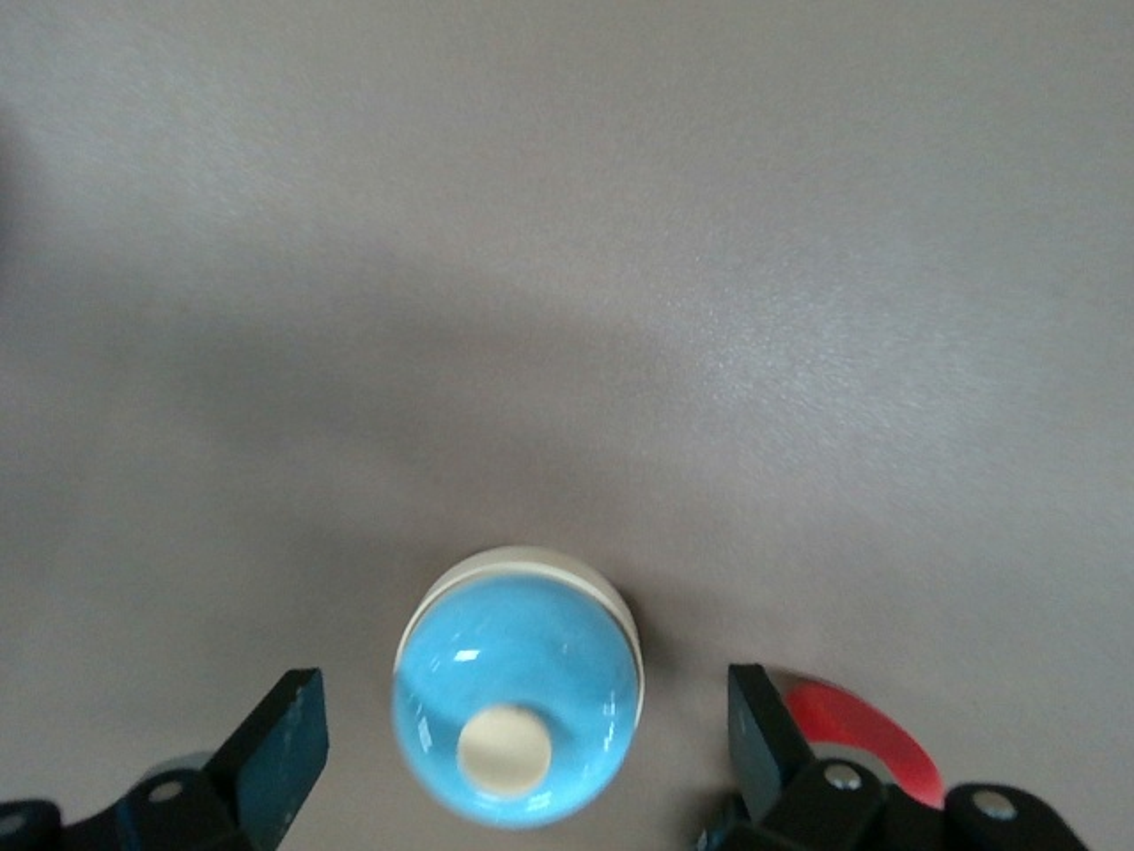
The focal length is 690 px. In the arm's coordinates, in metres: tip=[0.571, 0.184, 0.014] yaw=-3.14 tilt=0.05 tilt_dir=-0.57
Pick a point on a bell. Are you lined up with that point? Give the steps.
Bell: at (516, 681)
Where the gripper would land: (526, 678)
Error right in the picture ≈ -0.001 m
Error up in the picture ≈ 0.008 m
Picture right, in the arm's axes = (cos(yaw), sin(yaw)) = (cos(-3.14), sin(-3.14)) = (-1.000, -0.002)
Picture up, in the arm's axes = (-sin(yaw), cos(yaw)) = (0.002, -1.000)
Move = error right × picture right + error up × picture up = -0.001 × (-1.000, -0.002) + 0.008 × (0.002, -1.000) = (0.001, -0.008) m
Goal = tip + move = (0.571, 0.184) + (0.001, -0.008) = (0.572, 0.176) m
Length of the move = √(0.001² + (-0.008)²) = 0.008 m
Lined up (within 0.02 m)? 0.008 < 0.02, so yes
